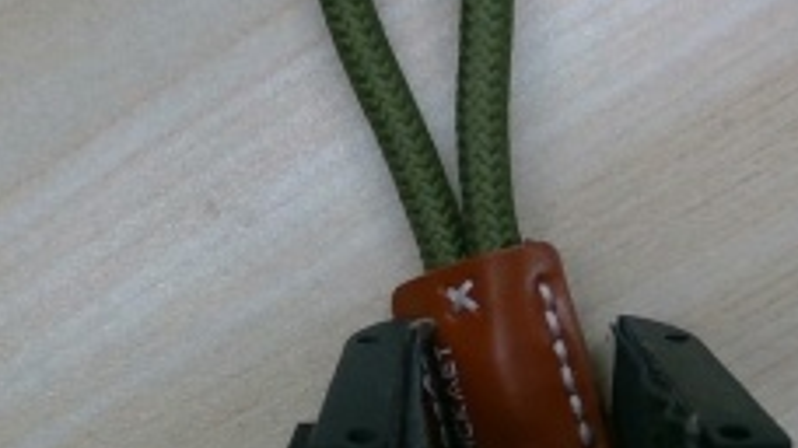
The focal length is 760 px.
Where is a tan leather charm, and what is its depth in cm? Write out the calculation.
Position in the image: (512, 386)
Edges: (442, 424), (593, 378)
Size in pixels = √((593 - 442)² + (424 - 378)²) = 158 px
Real size ≈ 1.8 cm
Distance = focal length × real size / size in pixels = 760 × 1.8 / 158 = 8.7 cm
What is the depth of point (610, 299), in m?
0.112
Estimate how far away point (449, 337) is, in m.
0.088
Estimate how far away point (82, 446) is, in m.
0.111
